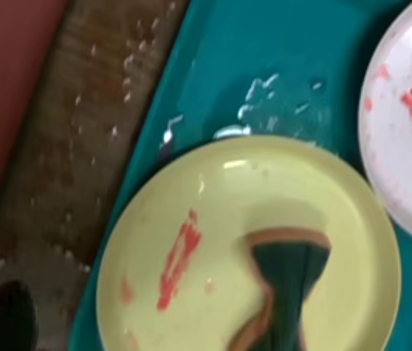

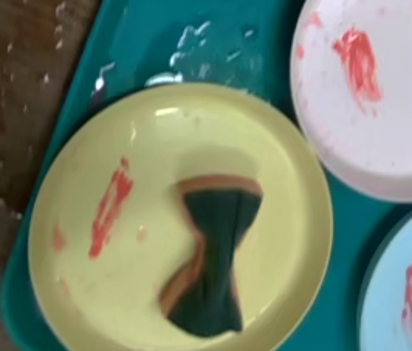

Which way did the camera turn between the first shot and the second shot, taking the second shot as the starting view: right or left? left
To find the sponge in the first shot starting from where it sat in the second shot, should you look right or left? right
